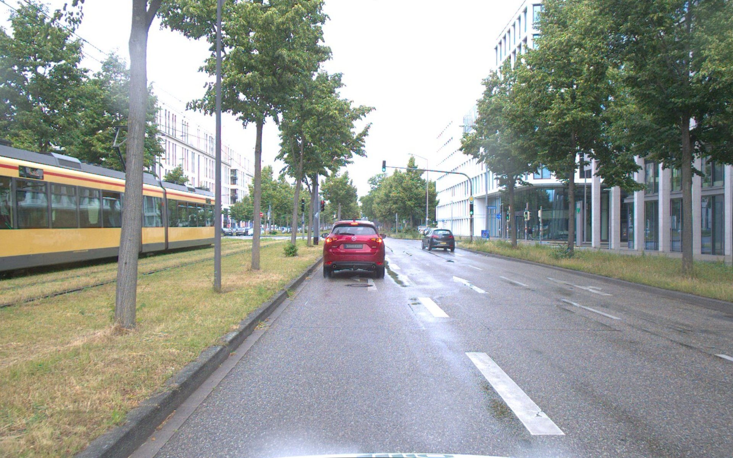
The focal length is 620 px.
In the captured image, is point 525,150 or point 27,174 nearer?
point 27,174

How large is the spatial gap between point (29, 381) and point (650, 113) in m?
18.5

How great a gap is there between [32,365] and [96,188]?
16.1 m

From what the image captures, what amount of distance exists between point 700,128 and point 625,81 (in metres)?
2.51

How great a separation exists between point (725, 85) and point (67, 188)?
1888cm

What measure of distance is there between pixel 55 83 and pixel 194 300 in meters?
20.4

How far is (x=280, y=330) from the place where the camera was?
9.07 metres

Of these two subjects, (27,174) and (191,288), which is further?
(27,174)

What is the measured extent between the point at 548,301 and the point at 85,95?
2254cm

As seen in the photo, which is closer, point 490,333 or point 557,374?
point 557,374

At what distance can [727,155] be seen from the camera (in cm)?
1926

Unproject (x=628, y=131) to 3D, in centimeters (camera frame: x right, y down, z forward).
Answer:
(763, -266, 1834)

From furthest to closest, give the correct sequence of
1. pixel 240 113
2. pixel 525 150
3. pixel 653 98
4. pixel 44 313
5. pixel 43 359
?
pixel 525 150 → pixel 653 98 → pixel 240 113 → pixel 44 313 → pixel 43 359

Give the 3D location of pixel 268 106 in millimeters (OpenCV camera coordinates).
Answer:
(-2840, -3113, 16906)

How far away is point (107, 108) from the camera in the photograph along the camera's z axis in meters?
35.5

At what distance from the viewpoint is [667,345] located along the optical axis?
8.08m

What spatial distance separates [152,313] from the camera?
9501mm

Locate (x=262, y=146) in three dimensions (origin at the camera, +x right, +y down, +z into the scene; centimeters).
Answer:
(-313, -214, 1757)

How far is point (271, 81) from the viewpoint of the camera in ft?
49.3

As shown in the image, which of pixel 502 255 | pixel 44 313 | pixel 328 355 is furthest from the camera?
pixel 502 255

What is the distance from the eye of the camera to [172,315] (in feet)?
30.1

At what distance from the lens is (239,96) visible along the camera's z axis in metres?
15.6

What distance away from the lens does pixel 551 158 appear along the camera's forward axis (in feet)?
98.8
